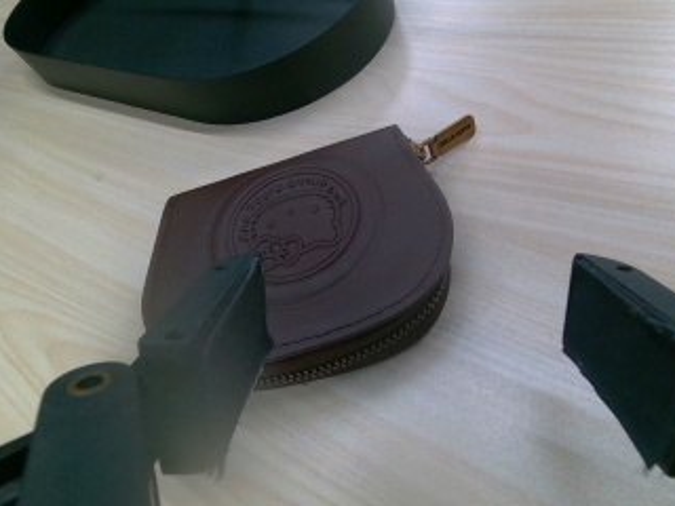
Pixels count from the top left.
[INFO] camera range gap the spot at pixel (528,89) over the spot at pixel (452,395): 2.3 in
[INFO] true distance the brown zipped coin pouch at pixel (311,241) to the spot at pixel (481,256): 2.4 in
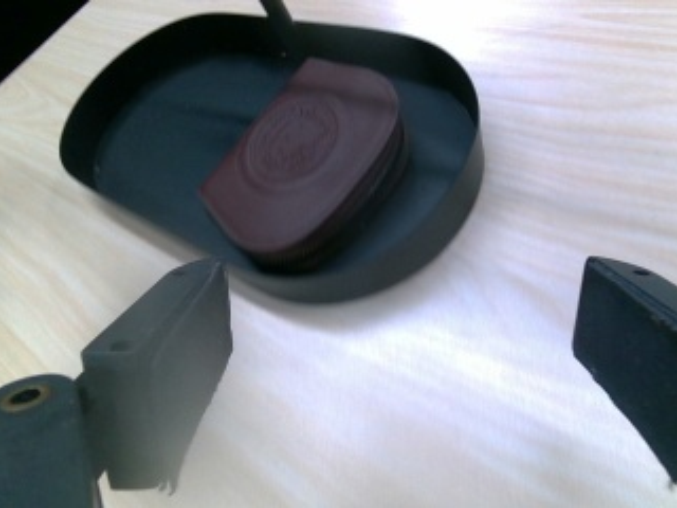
[INFO] true distance the brown leather pouch at pixel (309,168) to the spot at pixel (312,62): 2.7 in
